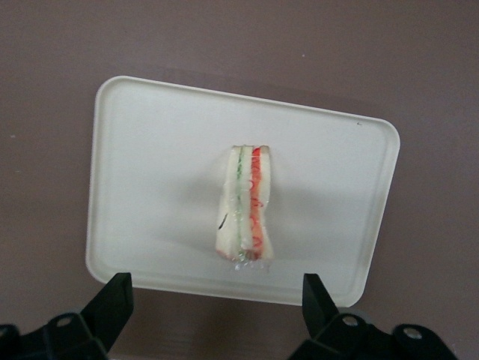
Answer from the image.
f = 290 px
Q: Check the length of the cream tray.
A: ~38.6 centimetres
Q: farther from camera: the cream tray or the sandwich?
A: the cream tray
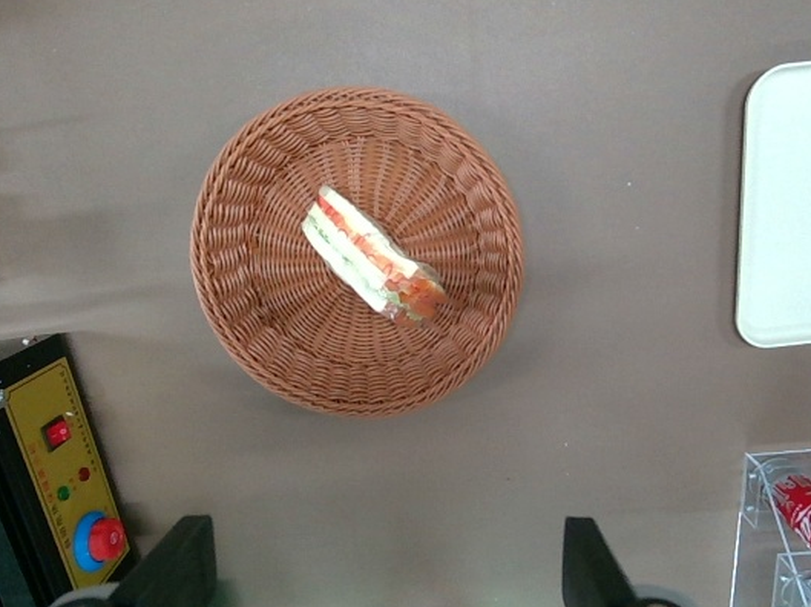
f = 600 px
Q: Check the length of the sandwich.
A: ~14.5 centimetres
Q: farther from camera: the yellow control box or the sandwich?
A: the yellow control box
